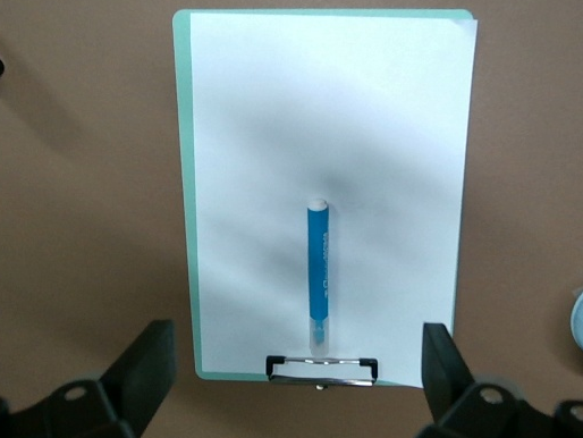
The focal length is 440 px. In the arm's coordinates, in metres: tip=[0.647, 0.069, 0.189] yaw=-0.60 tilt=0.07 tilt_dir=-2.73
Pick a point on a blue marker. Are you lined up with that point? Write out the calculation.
Blue marker: at (318, 212)
Going straight down, the gripper lands at: (324, 212)
Error right in the picture ≈ -0.004 m
Error up in the picture ≈ -0.001 m
Picture right, in the arm's axes = (cos(yaw), sin(yaw)) = (cos(-0.60), sin(-0.60)) = (0.825, -0.565)
Picture up, in the arm's axes = (-sin(yaw), cos(yaw)) = (0.565, 0.825)
Move = error right × picture right + error up × picture up = -0.004 × (0.825, -0.565) + (-0.001) × (0.565, 0.825) = (-0.004, 0.001) m
New position = tip + move = (0.647, 0.069) + (-0.004, 0.001) = (0.643, 0.070) m
Length of the move = √((-0.004)² + 0.001²) = 0.004 m
Lined up (within 0.02 m)? 0.004 < 0.02, so yes
